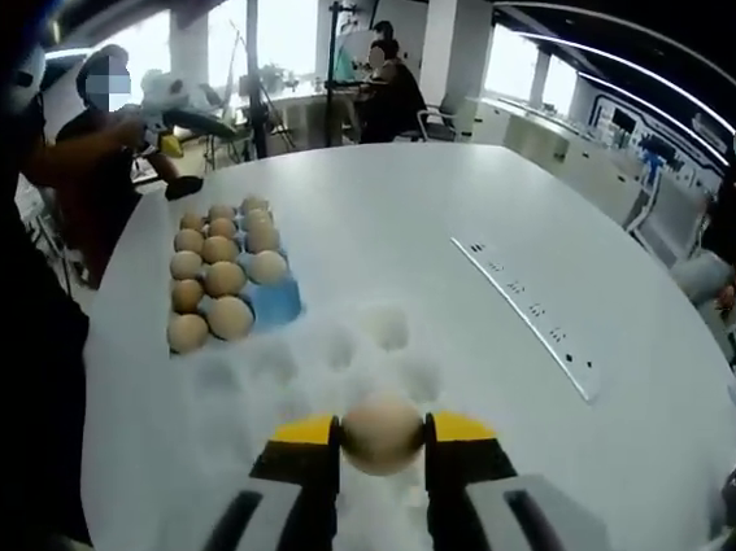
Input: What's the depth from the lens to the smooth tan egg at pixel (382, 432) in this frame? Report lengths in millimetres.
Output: Relative to the camera, the smooth tan egg at pixel (382, 432) sits at a depth of 89 mm.
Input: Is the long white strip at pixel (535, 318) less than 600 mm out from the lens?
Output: Yes
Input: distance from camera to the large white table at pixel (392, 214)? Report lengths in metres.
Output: From where the picture was taken, the large white table at pixel (392, 214) is about 0.427 m away.
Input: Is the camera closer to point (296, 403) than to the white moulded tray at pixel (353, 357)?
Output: Yes
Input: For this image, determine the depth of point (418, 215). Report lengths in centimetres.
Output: Relative to the camera, point (418, 215) sits at a depth of 42.8 cm.
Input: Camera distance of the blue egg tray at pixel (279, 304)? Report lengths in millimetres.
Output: Measured from the camera, the blue egg tray at pixel (279, 304) is 254 mm away.
